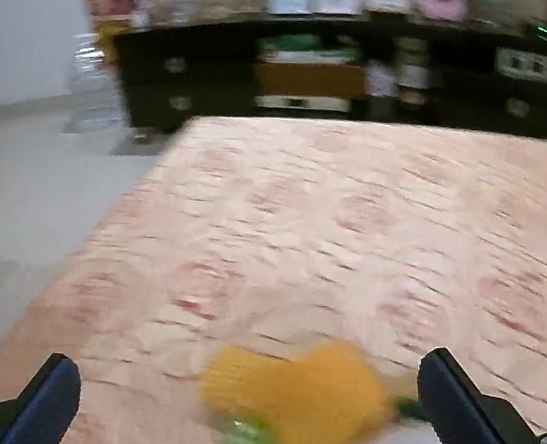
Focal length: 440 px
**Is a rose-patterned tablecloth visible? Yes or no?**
Yes.

